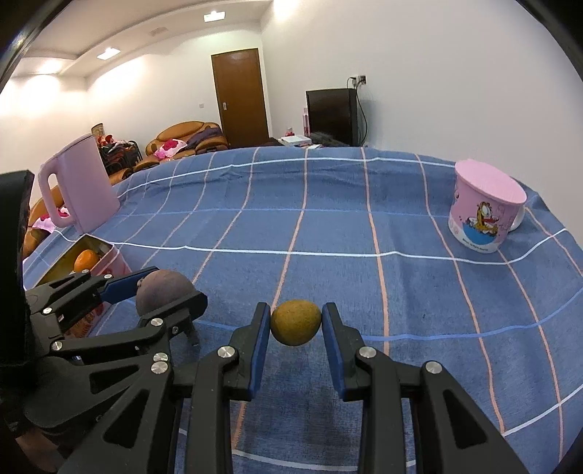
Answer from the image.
Hey, which is nearer the camera, the point at x=470, y=190 or the point at x=302, y=146? Tell me briefly.
The point at x=470, y=190, I think.
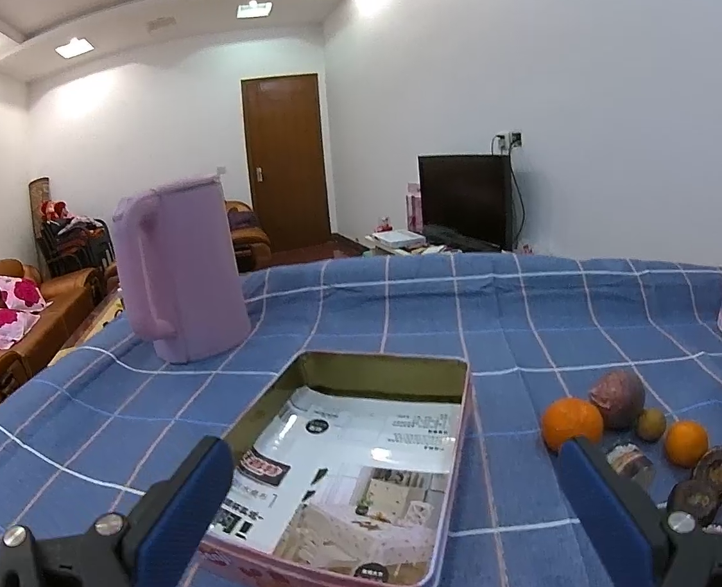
Hey, which is nearer the camera, the point at x=332, y=43 or the point at x=456, y=126? Tell me briefly.
The point at x=456, y=126, I think.
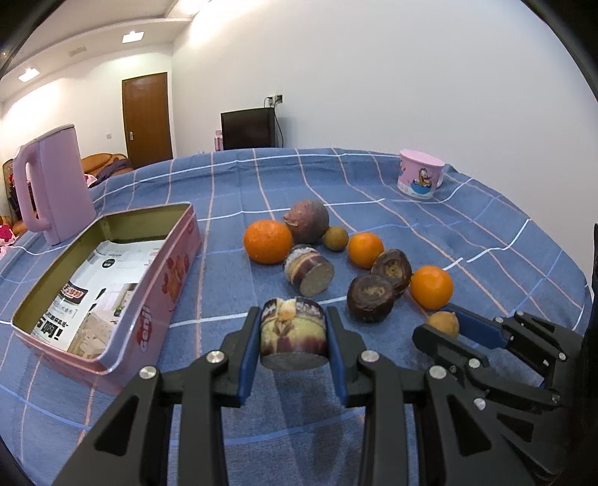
Hey, which is nearer the camera, the point at x=337, y=223 or the point at x=296, y=450? Tell me briefly.
The point at x=296, y=450, I think.
